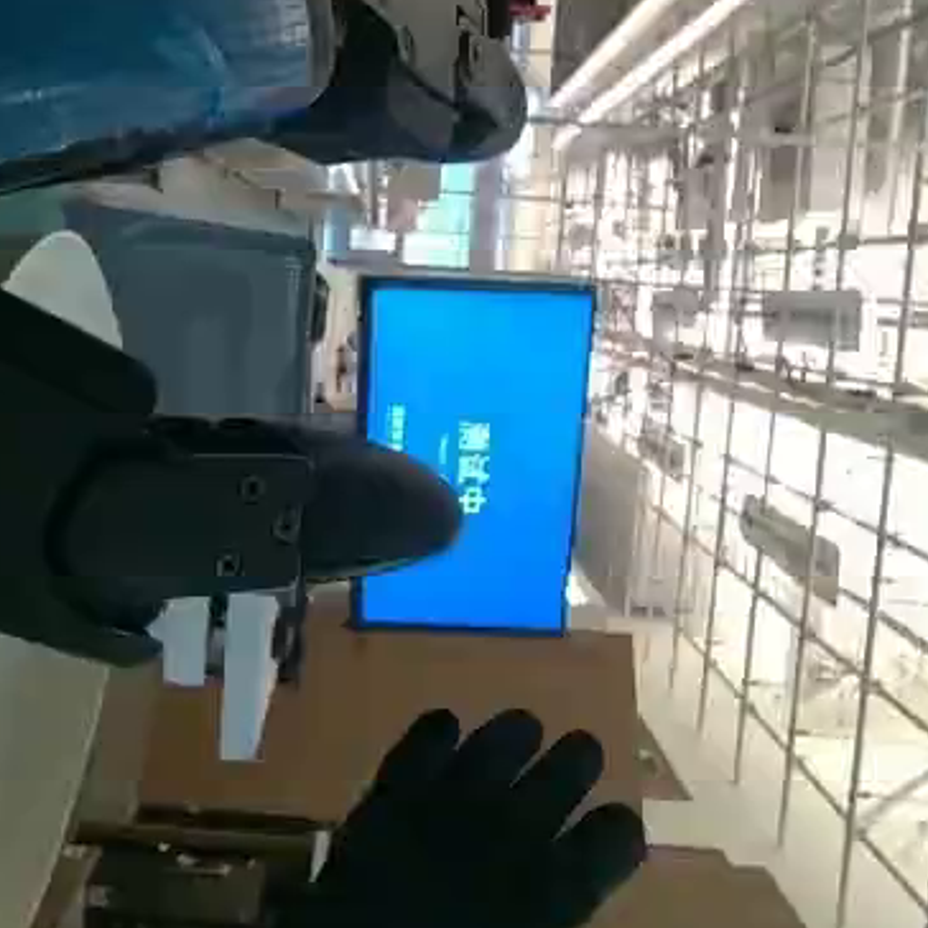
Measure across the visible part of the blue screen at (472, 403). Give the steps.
Actual size ≈ 53.6 cm
Endpoints: (464, 631), (478, 277)
Size in pixels = √((478 - 464)² + (631 - 277)²) = 354 px
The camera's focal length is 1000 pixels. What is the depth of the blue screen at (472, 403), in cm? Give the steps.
Distance from the camera = focal length × actual size / size in pixels = 1000 × 53.6 / 354 = 151.4 cm
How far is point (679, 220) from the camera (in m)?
5.11
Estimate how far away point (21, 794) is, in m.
0.38
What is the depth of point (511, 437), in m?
1.45
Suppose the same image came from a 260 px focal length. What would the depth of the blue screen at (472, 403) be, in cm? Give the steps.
Distance from the camera = focal length × actual size / size in pixels = 260 × 53.6 / 354 = 39.4 cm
